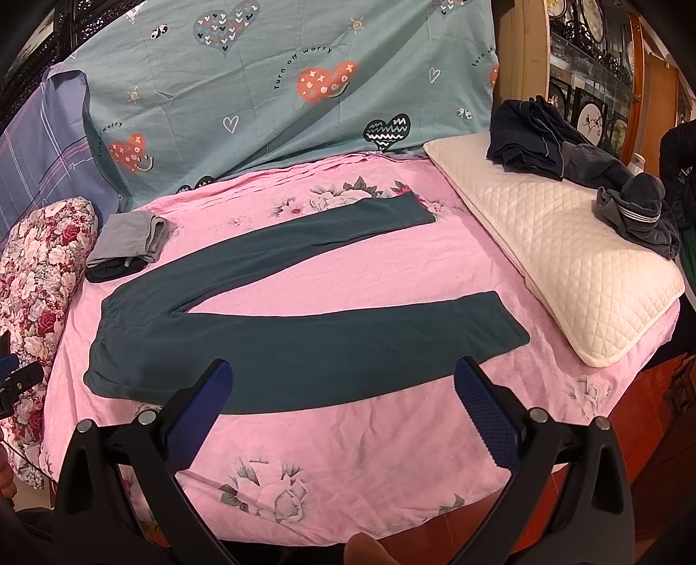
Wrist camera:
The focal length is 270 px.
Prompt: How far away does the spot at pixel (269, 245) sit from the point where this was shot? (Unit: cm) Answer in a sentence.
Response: Measured from the camera, the spot at pixel (269, 245) is 47.8 centimetres away.

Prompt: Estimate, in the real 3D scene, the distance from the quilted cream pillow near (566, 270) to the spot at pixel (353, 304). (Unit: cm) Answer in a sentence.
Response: The distance separating the quilted cream pillow near (566, 270) and the spot at pixel (353, 304) is roughly 33.9 centimetres.

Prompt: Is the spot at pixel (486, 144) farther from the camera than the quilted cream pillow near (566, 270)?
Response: yes

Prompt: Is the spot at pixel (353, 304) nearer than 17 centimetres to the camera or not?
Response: no

